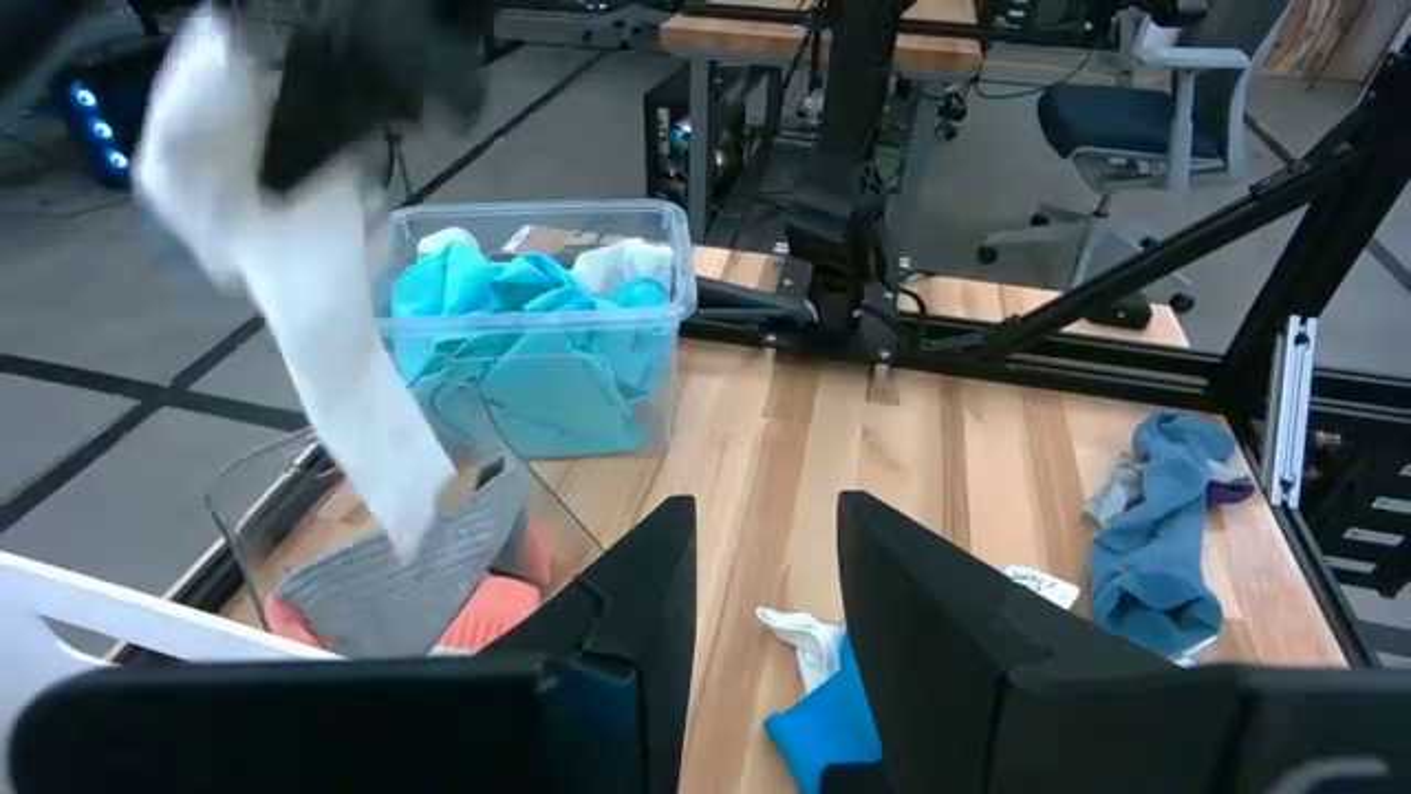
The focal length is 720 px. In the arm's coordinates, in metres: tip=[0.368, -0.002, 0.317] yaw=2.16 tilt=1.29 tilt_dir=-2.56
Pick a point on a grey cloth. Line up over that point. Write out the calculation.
Grey cloth: pixel (408, 594)
Spot straight below the gripper: below the image
Gap right in the image: about -0.175 m
Gap up in the image: about 0.181 m
Image right, in the arm's axes = (cos(yaw), sin(yaw)) = (cos(2.16), sin(2.16)) = (-0.556, 0.831)
Image up, in the arm's axes = (-sin(yaw), cos(yaw)) = (-0.831, -0.556)
Move = gap right * image right + gap up * image up = -0.175 * (-0.556, 0.831) + 0.181 * (-0.831, -0.556) = (-0.053, -0.246) m
Target = tip + move = (0.368, -0.002) + (-0.053, -0.246) = (0.315, -0.248) m
Length of the move = sqrt((-0.053)^2 + (-0.246)^2) = 0.252 m
Lined up before the move (within 0.02 m)? 0.252 >= 0.02, so no
